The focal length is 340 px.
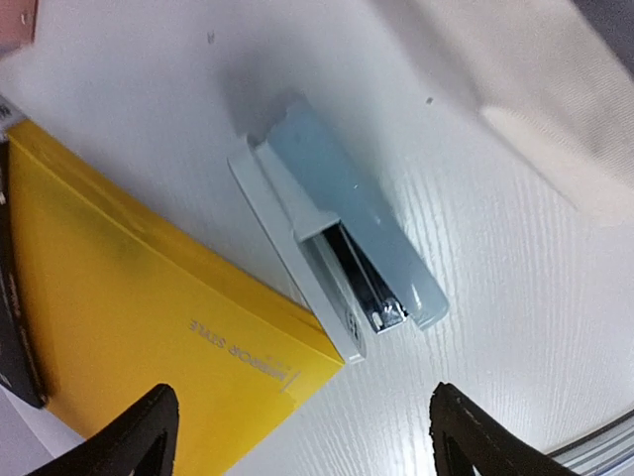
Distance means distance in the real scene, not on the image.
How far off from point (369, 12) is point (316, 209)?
87 mm

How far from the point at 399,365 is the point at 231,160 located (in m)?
0.133

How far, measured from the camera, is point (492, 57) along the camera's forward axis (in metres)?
0.119

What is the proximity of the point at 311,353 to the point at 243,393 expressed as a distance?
53 millimetres

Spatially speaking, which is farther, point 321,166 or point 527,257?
point 527,257

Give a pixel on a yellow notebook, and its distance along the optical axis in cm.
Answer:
[129,328], 16.4 cm

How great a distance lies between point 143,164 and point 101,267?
61 millimetres

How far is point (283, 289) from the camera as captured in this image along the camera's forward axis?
0.158m

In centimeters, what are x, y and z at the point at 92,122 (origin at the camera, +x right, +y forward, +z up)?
(-10.9, 14.1, 5.5)

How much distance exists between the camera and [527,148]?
129 millimetres

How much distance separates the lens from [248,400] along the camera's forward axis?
17.1cm

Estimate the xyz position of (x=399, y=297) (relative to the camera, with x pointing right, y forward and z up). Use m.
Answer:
(0.035, 0.124, -0.025)

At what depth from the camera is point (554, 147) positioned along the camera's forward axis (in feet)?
0.418

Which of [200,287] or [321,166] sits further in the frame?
[200,287]

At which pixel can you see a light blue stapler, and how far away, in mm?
(336, 233), 123 mm

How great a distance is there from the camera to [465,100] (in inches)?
4.98

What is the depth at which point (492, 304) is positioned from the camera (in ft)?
0.500

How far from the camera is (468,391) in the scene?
0.169m

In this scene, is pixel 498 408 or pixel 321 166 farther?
pixel 498 408
